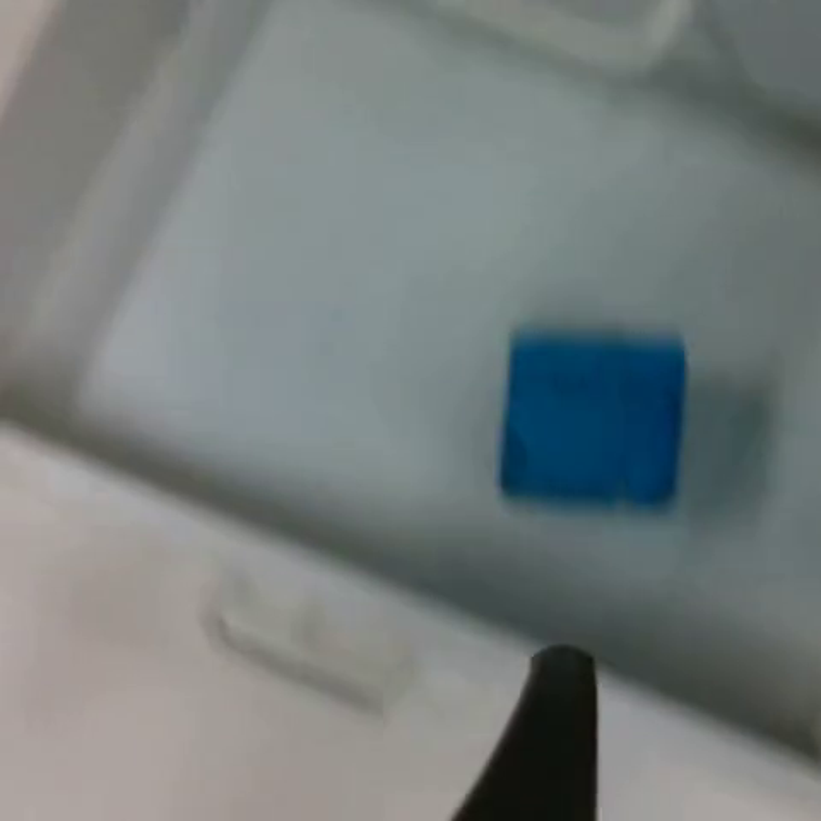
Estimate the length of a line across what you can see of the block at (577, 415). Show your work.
True span: about 4.9 cm
Edges: (504, 412), (680, 421)
Span in the image = sqrt((680 - 504)^2 + (421 - 412)^2) = 176 px
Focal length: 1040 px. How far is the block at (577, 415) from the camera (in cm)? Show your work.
Distance from the camera = focal length * true span / span in the image = 1040 * 4.9 / 176 = 29.0 cm
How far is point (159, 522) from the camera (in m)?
0.345
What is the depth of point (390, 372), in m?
0.357
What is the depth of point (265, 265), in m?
0.367
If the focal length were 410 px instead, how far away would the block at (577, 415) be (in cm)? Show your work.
Distance from the camera = focal length * true span / span in the image = 410 * 4.9 / 176 = 11.4 cm
